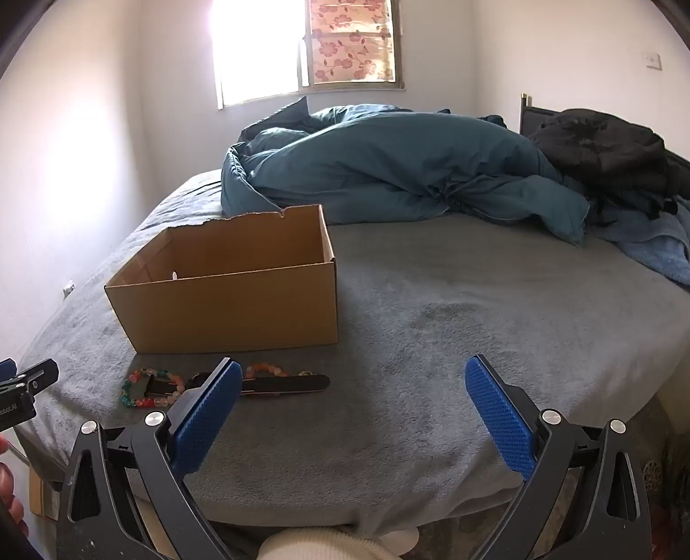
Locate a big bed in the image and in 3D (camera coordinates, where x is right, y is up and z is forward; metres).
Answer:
(437,340), at (0.107, -0.070, 0.303)

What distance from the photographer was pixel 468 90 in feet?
6.688

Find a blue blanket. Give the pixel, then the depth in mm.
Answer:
[392,170], 633 mm

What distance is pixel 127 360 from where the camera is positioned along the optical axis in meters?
0.269

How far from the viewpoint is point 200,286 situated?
234mm

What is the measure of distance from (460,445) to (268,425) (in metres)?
0.167

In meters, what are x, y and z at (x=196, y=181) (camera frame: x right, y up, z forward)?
(-0.739, 0.490, 1.163)

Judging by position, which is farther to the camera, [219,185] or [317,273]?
[219,185]

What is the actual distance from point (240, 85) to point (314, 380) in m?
2.596

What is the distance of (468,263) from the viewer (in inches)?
18.56

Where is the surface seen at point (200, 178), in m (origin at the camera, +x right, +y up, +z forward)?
(-0.739, 0.520, 1.203)

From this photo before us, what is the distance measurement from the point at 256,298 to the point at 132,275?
16.8cm

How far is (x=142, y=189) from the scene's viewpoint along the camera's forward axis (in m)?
1.724

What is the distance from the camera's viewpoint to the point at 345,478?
6.67 inches

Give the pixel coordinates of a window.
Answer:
(258, 46)

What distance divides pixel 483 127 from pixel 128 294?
0.838 meters

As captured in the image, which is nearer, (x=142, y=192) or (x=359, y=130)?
(x=359, y=130)

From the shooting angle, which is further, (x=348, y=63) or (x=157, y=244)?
(x=348, y=63)

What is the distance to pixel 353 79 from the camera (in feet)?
6.664

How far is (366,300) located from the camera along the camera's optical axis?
0.383m
